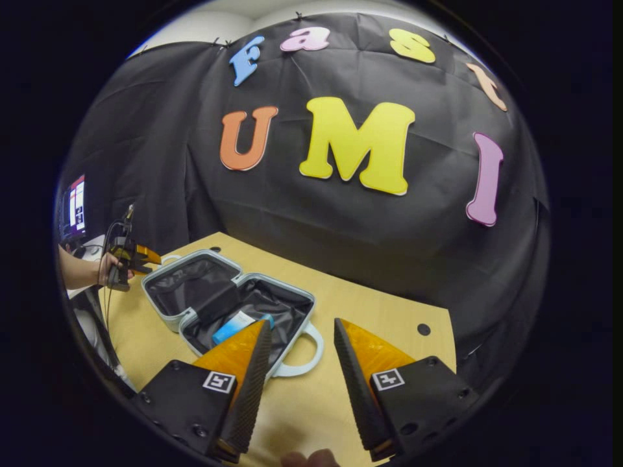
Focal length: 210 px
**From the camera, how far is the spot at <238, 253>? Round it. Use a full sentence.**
The range from the camera to the spot at <238, 253> is 84 cm.

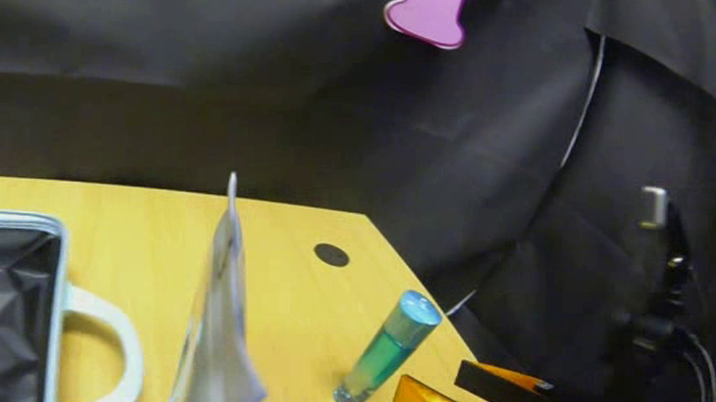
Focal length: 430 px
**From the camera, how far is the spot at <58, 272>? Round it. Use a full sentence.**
The range from the camera to the spot at <58, 272> is 25 cm.

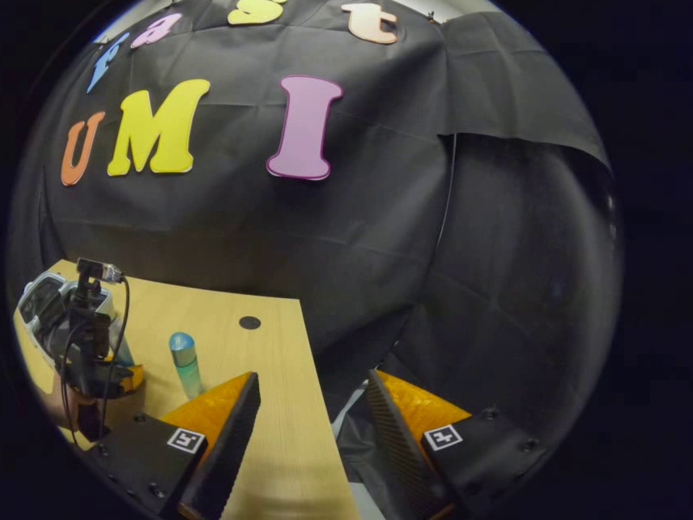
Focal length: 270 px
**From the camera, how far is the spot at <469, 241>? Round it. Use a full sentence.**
The range from the camera to the spot at <469, 241> is 76 cm.

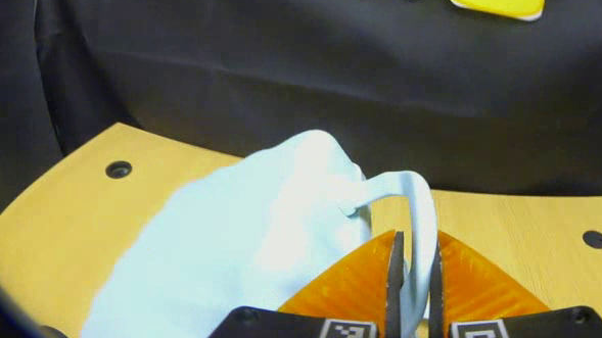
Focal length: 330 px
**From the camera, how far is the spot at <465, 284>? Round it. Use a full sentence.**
The range from the camera to the spot at <465, 284> is 9 cm.

